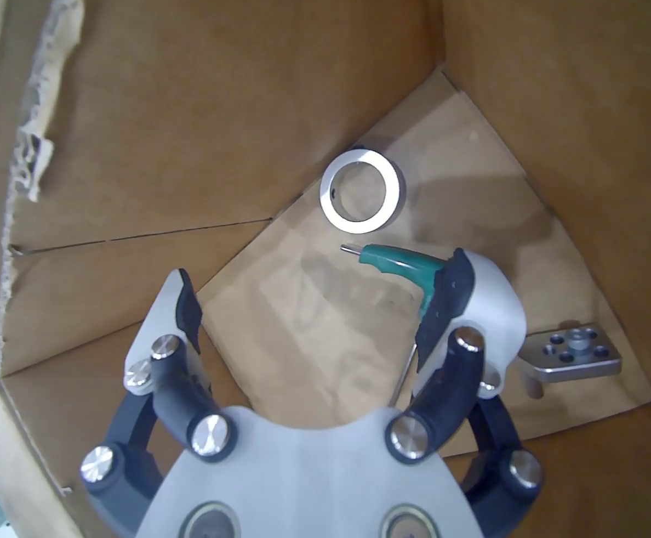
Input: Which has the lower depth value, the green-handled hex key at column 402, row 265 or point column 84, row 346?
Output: The green-handled hex key at column 402, row 265 is in front.
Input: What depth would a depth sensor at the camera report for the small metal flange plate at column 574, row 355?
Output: Maybe 5.1 inches.
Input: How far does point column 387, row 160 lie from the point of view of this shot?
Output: 5.9 inches from the camera.
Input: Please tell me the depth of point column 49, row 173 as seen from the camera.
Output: Approximately 2.5 inches.
